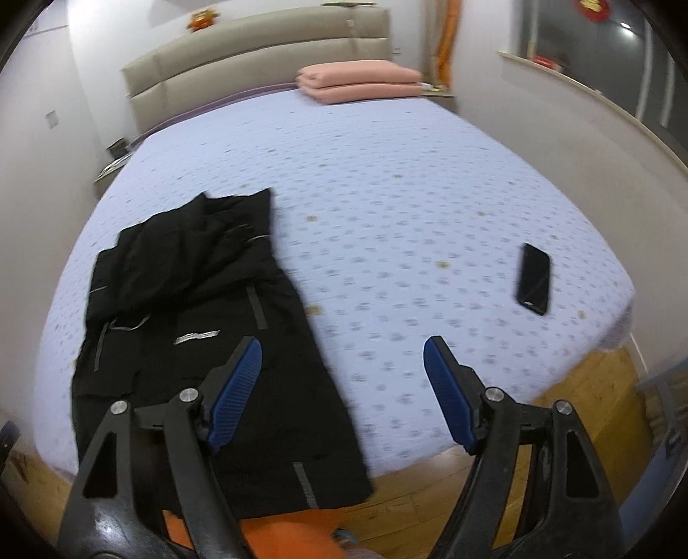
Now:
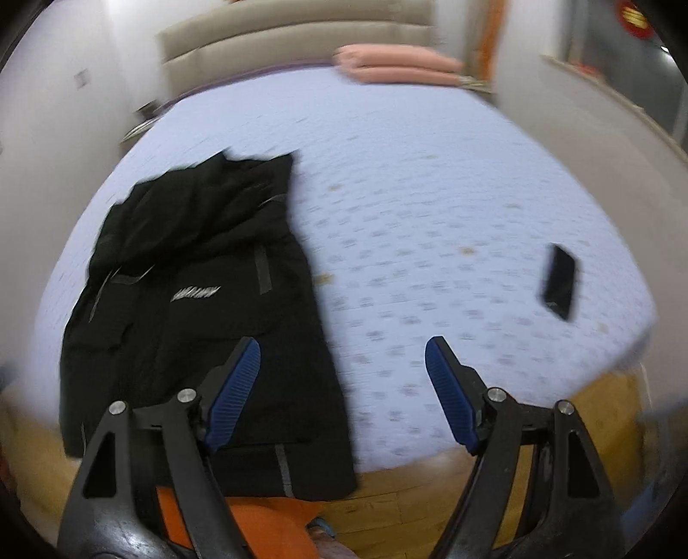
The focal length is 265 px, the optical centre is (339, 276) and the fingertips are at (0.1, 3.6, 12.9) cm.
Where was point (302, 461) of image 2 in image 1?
[320, 474]
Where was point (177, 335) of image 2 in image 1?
[186, 377]
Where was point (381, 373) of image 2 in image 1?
[378, 388]
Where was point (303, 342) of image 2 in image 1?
[304, 370]
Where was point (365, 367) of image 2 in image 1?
[363, 384]
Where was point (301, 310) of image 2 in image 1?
[297, 342]
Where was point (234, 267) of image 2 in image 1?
[229, 308]
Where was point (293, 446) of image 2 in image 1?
[310, 462]
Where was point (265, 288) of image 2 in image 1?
[262, 325]
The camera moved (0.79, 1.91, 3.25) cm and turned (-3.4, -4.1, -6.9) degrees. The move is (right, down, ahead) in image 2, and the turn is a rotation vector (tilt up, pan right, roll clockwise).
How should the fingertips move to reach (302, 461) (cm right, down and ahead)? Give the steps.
In image 1: (320, 474)
Lens distortion: too large to triangulate
Estimated depth ≈ 23.5 cm
Right of the camera ≈ -4.0 cm
Down from the camera ≈ 20.2 cm
Offset = (right, down, depth) − fingertips = (-4.0, 20.2, 23.5) − (0.1, 3.6, 12.9) = (-4.1, 16.6, 10.6) cm
Would closing now pinch that exact spot? no
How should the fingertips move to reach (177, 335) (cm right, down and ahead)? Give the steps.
In image 1: (186, 377)
Lens distortion: too large to triangulate
Estimated depth ≈ 28.9 cm
Right of the camera ≈ -20.9 cm
Down from the camera ≈ 7.6 cm
Offset = (right, down, depth) − fingertips = (-20.9, 7.6, 28.9) − (0.1, 3.6, 12.9) = (-21.0, 4.0, 16.0) cm
Would closing now pinch that exact spot? no
